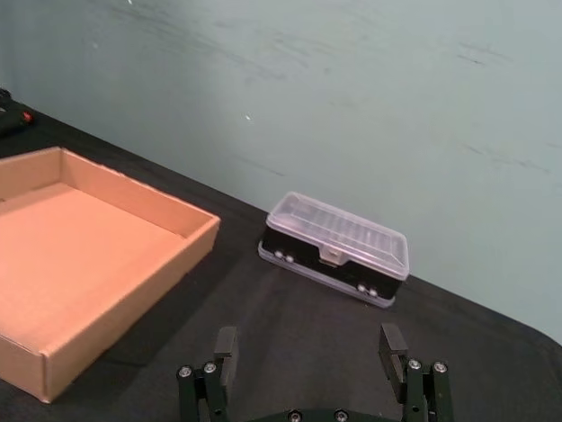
Operator: In terms of distance to the camera, which is greater: the point at <232, 290> or the point at <285, 268>?
Robot: The point at <285, 268>.
Operator: farther from camera: the point at <490, 123> than the point at <242, 41>?
Robot: No.
Operator: What distance separates the point at <285, 268> from the point at <232, 290>?
Robot: Approximately 7.4 cm.
Operator: The point at <164, 244> — depth?
Robot: Approximately 35.9 cm.
Operator: What's the depth of the point at <361, 259> in this frame?
Robot: Approximately 36.3 cm.
Operator: From the camera, how far is the point at <126, 64>?
Robot: Approximately 78.3 cm.
Operator: How far is it from the point at <164, 244> over to the point at <242, 41>?
Robot: Approximately 48.4 cm.
Operator: What is the distance between the point at <361, 259> and the point at <490, 123>, measured point to point?
Robot: Approximately 39.8 cm.
